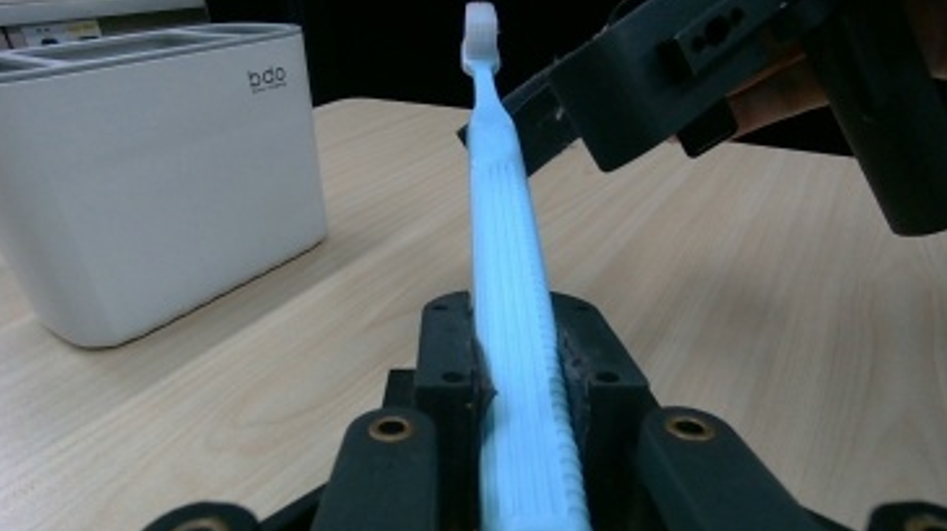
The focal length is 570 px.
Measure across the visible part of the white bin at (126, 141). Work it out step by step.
True span ≈ 14.0 cm
Edges: (103, 40), (141, 335)
Span in the image = √((141 − 103)² + (335 − 40)²) = 297 px
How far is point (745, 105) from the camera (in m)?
0.18
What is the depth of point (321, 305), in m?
0.27
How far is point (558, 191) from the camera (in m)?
0.37
